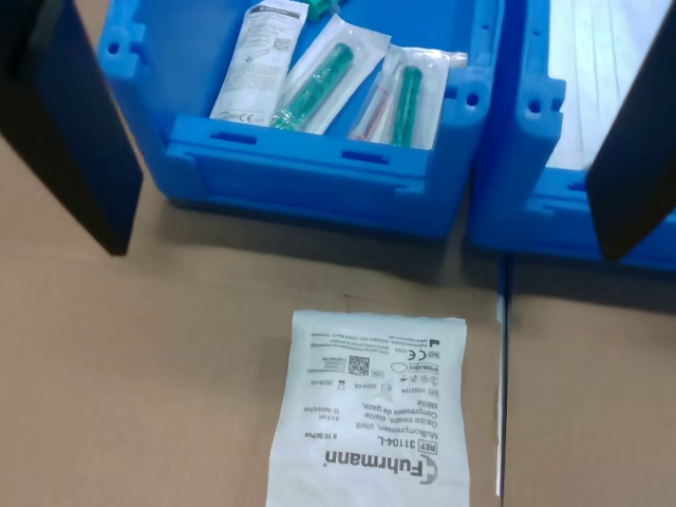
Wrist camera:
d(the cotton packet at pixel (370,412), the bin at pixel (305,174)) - 104mm
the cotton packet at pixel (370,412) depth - 249mm
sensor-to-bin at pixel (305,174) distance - 283mm
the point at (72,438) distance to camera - 266mm
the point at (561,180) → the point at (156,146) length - 171mm
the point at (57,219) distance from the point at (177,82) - 95mm
